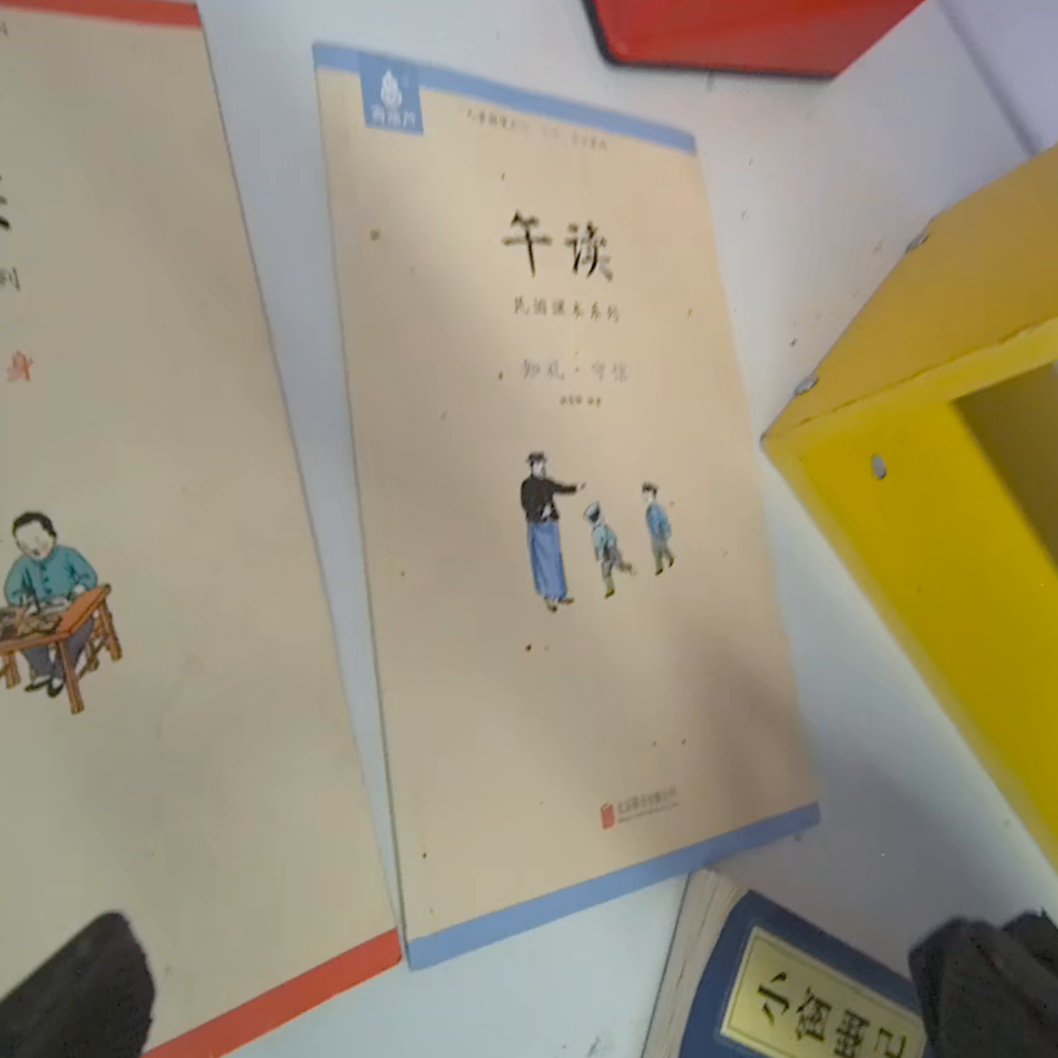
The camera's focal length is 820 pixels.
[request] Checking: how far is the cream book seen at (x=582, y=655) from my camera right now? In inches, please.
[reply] 10.6 in
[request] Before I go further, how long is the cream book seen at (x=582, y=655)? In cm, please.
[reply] 26.6 cm
